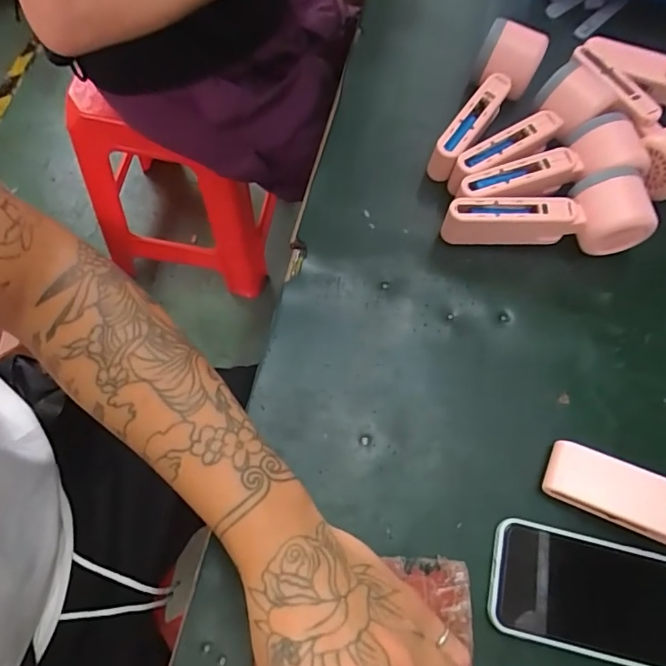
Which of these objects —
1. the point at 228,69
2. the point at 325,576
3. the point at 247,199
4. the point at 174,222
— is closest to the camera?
the point at 325,576

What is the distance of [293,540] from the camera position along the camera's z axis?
0.929 ft

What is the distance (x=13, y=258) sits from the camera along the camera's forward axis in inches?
11.84

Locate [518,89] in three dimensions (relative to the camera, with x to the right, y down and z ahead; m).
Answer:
(0.171, -0.225, 0.482)

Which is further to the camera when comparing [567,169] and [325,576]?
[567,169]

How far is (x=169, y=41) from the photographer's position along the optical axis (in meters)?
0.598

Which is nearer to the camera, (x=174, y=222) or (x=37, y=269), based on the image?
(x=37, y=269)

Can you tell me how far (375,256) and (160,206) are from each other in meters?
0.951

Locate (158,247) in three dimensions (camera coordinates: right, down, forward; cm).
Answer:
(-35.9, -17.5, 105.0)

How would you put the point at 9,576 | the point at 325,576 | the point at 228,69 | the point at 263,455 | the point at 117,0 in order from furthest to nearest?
the point at 228,69 → the point at 117,0 → the point at 9,576 → the point at 263,455 → the point at 325,576

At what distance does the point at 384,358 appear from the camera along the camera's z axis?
1.386 feet

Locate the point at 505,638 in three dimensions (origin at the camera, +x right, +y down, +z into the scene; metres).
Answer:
(0.118, 0.209, 0.350)

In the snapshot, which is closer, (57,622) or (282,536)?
(282,536)

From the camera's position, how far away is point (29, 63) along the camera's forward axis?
131.3cm

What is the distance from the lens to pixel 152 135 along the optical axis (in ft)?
2.484

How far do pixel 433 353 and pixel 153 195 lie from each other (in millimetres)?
1035

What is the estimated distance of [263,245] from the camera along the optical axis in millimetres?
1108

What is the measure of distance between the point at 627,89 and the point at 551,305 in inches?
8.19

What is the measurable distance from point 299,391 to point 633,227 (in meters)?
0.296

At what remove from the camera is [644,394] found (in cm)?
41.6

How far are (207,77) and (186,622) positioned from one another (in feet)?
1.993

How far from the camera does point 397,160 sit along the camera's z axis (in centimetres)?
48.6

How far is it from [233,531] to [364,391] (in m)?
0.163
